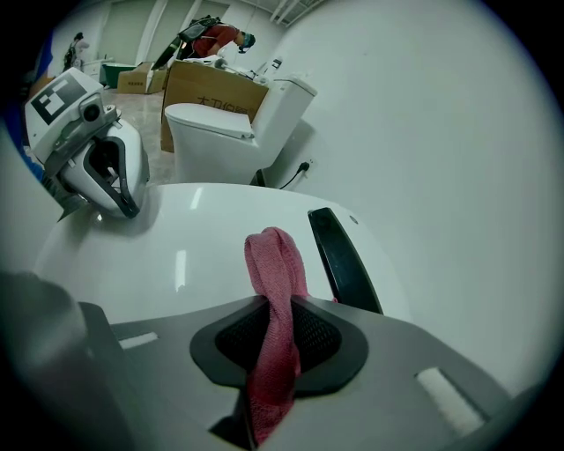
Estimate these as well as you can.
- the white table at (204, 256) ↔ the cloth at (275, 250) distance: 71 mm
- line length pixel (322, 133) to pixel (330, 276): 622 mm
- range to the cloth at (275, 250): 115 mm
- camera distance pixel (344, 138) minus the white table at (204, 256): 312 mm
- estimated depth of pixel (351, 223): 225 mm
